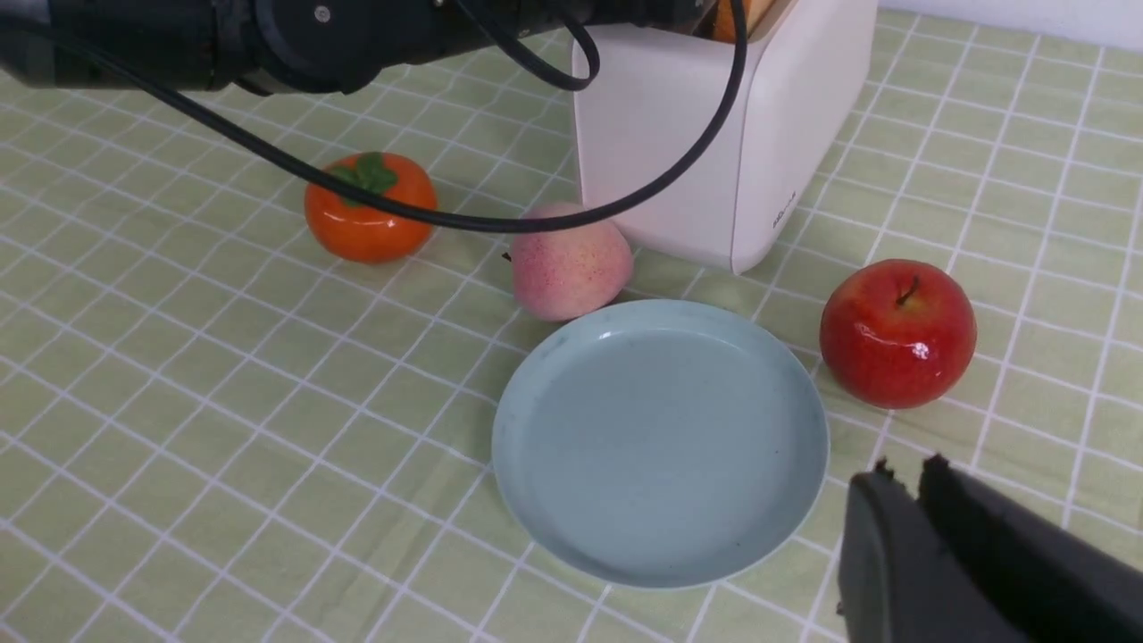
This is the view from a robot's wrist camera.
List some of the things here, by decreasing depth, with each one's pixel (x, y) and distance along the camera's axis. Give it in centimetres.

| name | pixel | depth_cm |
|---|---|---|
| orange object | [353, 231] | 54.5 |
| pink peach | [563, 275] | 48.1 |
| light blue plate | [656, 444] | 46.6 |
| white box | [654, 91] | 43.6 |
| red apple | [896, 333] | 41.7 |

